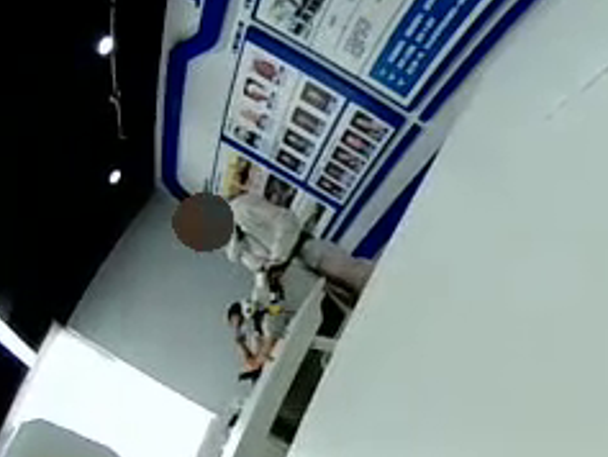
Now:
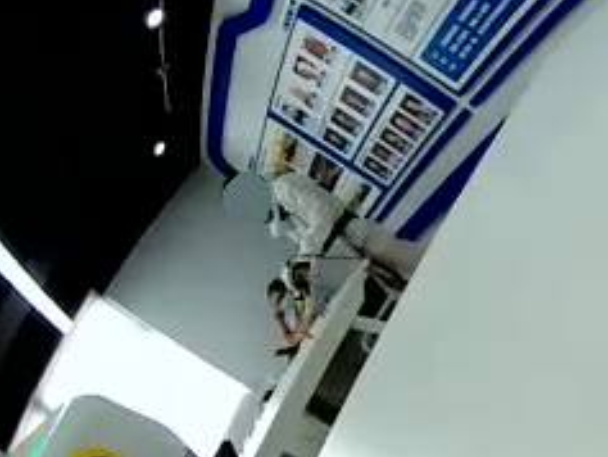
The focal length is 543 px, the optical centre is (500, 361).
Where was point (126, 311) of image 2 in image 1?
[90, 342]
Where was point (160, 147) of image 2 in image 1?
[115, 175]
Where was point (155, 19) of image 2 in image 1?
[106, 47]
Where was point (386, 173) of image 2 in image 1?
[339, 192]
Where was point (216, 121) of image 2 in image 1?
[170, 147]
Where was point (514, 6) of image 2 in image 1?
[459, 19]
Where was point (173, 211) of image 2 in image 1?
[130, 239]
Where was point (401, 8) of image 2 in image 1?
[348, 26]
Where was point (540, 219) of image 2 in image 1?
[478, 231]
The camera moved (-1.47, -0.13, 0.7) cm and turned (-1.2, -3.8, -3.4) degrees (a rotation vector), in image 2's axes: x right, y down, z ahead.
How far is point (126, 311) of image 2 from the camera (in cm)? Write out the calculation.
In image 1: (90, 342)
Lens distortion: too large to triangulate
Depth by eye ≈ 343.4 cm
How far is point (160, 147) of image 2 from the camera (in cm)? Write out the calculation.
In image 1: (115, 175)
Lens distortion: too large to triangulate
Depth by eye ≈ 314.8 cm
